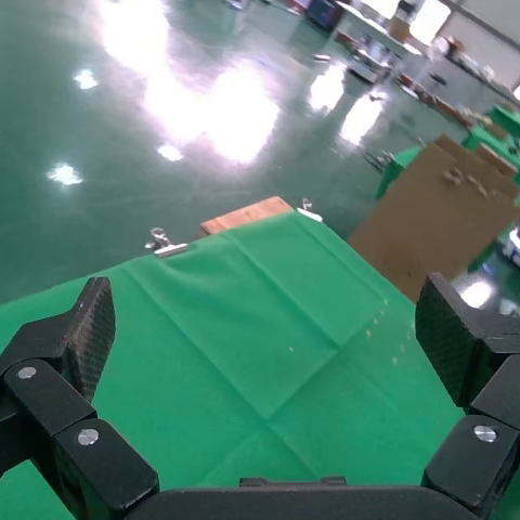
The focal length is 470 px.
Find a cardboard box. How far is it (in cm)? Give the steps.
Position in the image: (445, 208)
Endpoints: (396, 180), (477, 254)
Size in pixels = sqrt((477 - 396)^2 + (254 - 180)^2) = 110 px
Actual size: about 40.8 cm
Distance from the camera = focal length * actual size / size in pixels = 470 * 40.8 / 110 = 174.3 cm
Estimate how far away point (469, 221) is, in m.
1.732
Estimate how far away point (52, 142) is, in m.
2.273
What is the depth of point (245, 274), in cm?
91.8
